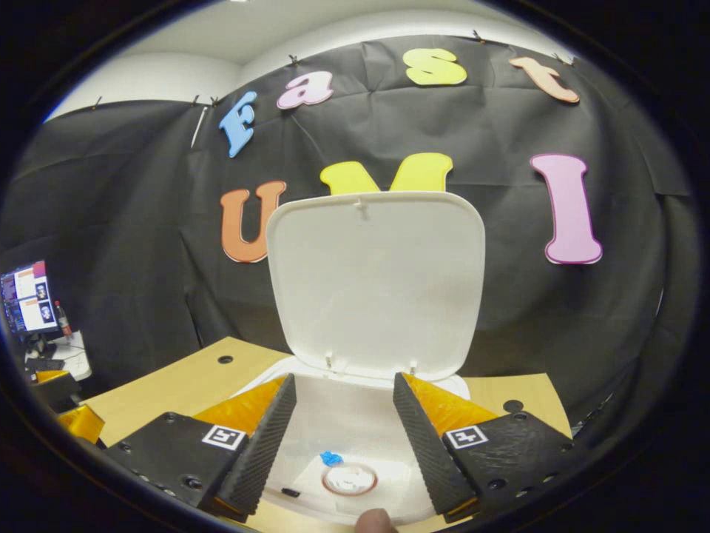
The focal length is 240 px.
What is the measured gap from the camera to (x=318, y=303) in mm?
217

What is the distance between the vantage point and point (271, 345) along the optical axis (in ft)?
2.556

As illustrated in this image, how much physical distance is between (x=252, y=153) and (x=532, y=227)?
3.029 feet

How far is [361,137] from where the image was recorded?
0.568 metres

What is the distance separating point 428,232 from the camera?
6.70 inches

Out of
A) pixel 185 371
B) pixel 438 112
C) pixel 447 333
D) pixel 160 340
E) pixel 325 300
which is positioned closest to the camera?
pixel 447 333

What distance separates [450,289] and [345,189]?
0.513m

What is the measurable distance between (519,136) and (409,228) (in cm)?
55.0

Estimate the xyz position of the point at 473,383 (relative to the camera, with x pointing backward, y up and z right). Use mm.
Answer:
(-510, -358, 329)

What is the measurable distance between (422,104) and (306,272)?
628mm

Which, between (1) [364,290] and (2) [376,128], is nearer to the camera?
(1) [364,290]

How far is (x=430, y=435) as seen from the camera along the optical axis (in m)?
0.069

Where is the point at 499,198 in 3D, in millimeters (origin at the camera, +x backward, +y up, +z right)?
(-445, 180, 331)

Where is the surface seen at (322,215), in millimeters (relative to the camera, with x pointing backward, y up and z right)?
(-192, 49, -27)

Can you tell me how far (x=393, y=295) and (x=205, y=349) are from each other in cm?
88.2

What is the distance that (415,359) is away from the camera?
19.8 centimetres

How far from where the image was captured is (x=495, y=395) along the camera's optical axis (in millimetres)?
438

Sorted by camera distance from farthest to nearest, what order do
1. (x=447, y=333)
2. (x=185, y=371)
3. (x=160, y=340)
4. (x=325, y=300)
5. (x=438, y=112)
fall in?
(x=160, y=340), (x=185, y=371), (x=438, y=112), (x=325, y=300), (x=447, y=333)

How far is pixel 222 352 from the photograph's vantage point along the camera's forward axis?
722 mm

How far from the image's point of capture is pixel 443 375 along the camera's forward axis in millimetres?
191

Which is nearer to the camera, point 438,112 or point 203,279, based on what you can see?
point 438,112

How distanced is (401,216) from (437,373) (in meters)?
0.165

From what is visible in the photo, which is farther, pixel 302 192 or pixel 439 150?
pixel 302 192
